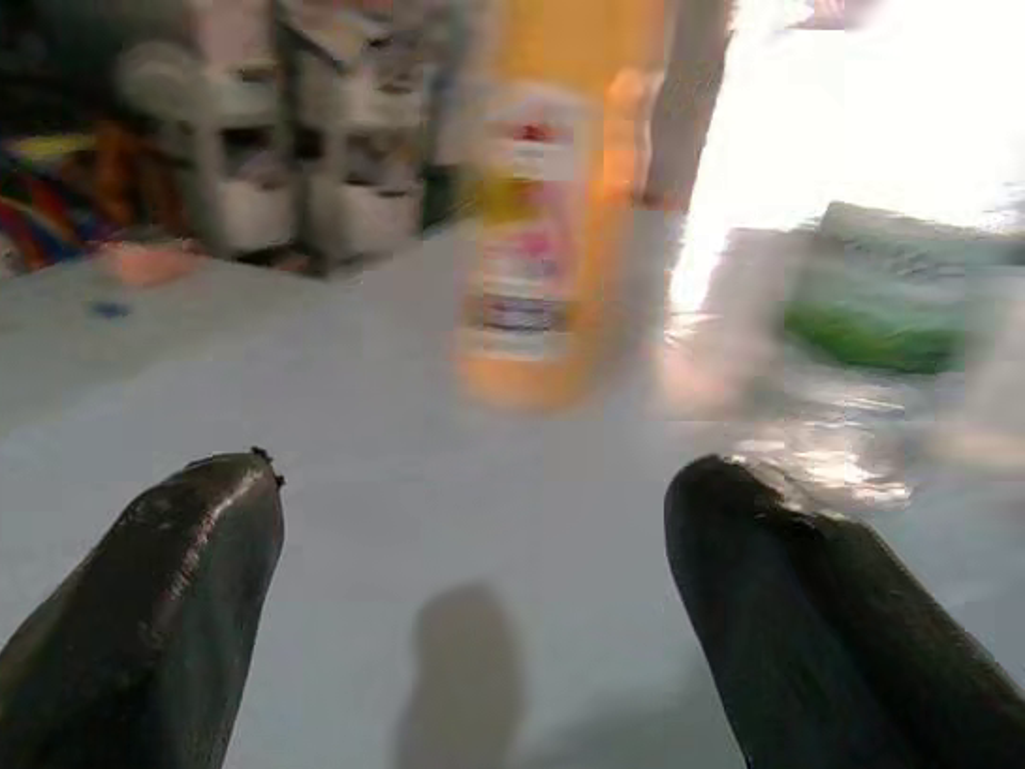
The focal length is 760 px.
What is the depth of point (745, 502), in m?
0.082
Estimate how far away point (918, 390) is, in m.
0.239
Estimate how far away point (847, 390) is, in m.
0.243
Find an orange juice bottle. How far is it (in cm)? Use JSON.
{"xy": [576, 85], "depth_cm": 25.4}
